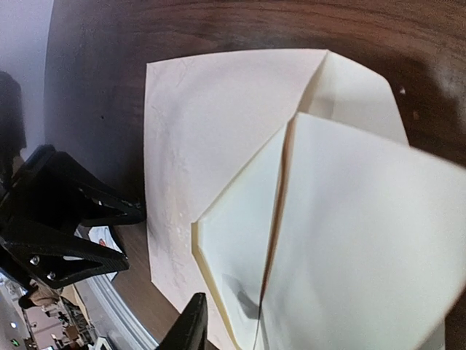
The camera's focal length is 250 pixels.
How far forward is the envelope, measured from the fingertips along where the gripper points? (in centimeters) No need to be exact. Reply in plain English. Around 4 centimeters forward.
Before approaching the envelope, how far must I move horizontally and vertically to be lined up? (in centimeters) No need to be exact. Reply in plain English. Just 1 centimeter left and 7 centimeters up.
